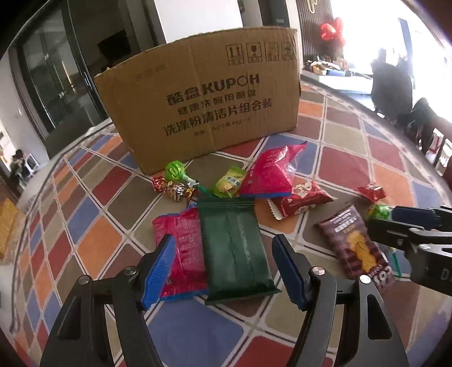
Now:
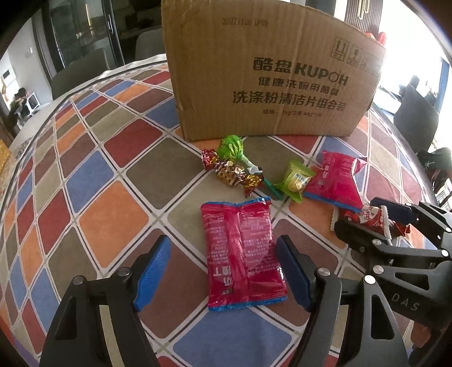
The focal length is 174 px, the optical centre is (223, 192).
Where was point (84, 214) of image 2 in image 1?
[80, 244]
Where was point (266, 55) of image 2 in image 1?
[174, 90]
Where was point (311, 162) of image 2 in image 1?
[251, 163]
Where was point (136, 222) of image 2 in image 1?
[114, 242]
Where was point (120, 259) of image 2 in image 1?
[104, 270]
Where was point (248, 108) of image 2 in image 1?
[181, 136]
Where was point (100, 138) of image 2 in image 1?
[89, 186]
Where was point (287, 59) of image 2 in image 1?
[192, 86]
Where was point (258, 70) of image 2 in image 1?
[173, 104]
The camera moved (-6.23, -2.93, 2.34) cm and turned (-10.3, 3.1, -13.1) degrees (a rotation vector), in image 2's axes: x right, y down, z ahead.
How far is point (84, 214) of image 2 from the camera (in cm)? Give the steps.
Same point in image 1: (80, 244)
Lens distortion: too large to triangulate
Depth by eye ≈ 13.8 cm
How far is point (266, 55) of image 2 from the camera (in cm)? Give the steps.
Same point in image 1: (174, 90)
Lens distortion: too large to triangulate
Depth by eye ≈ 10.0 cm
